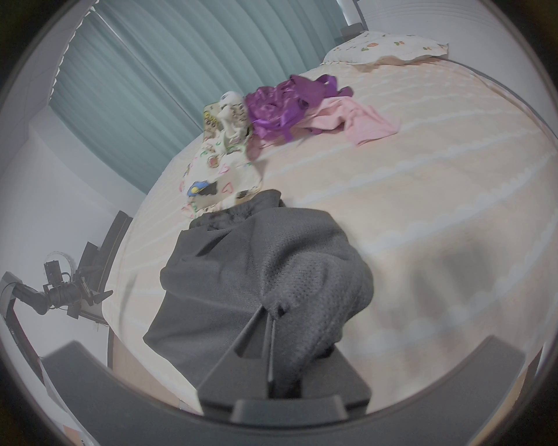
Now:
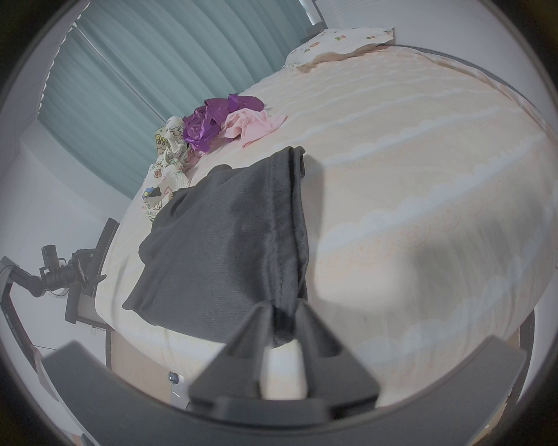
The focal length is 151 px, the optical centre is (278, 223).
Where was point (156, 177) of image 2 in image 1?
[211, 168]
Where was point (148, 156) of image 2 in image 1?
[164, 150]
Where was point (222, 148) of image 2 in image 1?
[304, 140]
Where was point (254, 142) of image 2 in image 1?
[372, 142]
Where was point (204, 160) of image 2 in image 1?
[275, 153]
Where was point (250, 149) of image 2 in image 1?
[373, 151]
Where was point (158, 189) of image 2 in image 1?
[214, 185]
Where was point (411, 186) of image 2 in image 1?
out of view
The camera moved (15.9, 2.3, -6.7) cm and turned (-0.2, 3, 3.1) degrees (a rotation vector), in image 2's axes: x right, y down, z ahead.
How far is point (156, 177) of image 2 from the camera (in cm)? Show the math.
Match in image 1: (211, 168)
Lens distortion: too large to triangulate
Estimated depth ≈ 28.2 cm
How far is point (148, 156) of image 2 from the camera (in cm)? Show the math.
Match in image 1: (164, 150)
Lens distortion: too large to triangulate
Estimated depth ≈ 145.3 cm
